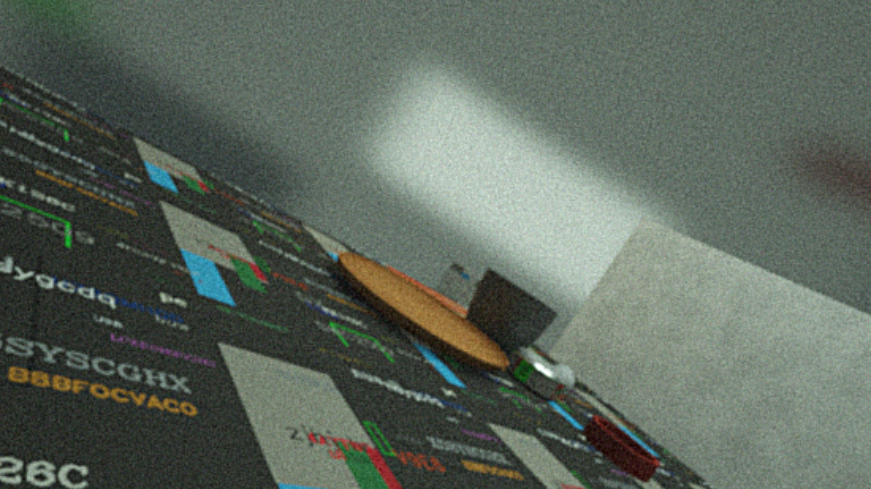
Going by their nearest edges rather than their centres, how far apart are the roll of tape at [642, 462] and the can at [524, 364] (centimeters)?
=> Around 5 cm
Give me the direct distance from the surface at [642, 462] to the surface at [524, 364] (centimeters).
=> Around 18 cm
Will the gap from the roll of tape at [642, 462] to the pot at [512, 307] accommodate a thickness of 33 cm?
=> No
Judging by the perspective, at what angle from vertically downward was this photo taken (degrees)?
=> Around 87 degrees
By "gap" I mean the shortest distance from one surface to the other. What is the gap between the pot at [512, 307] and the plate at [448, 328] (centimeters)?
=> Around 2 cm
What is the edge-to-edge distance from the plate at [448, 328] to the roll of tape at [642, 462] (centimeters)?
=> Around 12 cm
